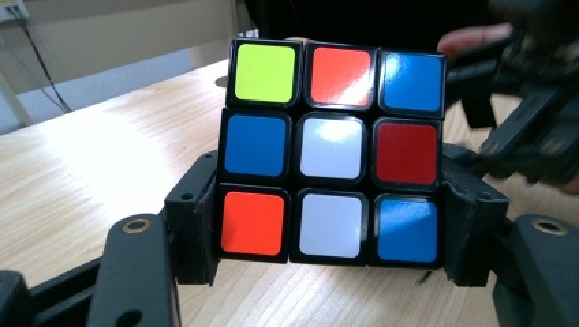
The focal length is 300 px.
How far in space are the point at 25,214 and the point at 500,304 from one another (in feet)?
1.046

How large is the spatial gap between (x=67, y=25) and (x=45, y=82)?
0.823 feet

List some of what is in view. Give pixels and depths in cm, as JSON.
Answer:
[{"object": "cube", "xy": [332, 150], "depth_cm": 8.4}, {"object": "pale wood-grain counter", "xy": [88, 157], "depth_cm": 30.3}]

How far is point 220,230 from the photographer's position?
0.082 m

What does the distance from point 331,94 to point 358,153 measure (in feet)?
0.062

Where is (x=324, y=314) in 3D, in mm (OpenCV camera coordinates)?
(21, 90, 177)

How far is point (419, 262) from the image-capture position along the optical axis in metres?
0.079

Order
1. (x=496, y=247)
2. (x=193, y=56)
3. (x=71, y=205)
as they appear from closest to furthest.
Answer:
(x=496, y=247) < (x=71, y=205) < (x=193, y=56)

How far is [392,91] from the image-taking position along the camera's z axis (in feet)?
0.280

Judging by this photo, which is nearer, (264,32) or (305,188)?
(305,188)

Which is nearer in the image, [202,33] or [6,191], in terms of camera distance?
[6,191]

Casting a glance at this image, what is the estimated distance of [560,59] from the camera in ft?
0.499

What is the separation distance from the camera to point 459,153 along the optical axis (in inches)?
5.84

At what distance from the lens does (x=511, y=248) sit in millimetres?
66

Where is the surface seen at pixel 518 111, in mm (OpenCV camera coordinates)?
(116, -27, 149)

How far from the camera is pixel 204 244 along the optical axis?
0.076 metres

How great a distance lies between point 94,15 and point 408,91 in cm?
158.3

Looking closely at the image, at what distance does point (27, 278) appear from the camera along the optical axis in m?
0.197
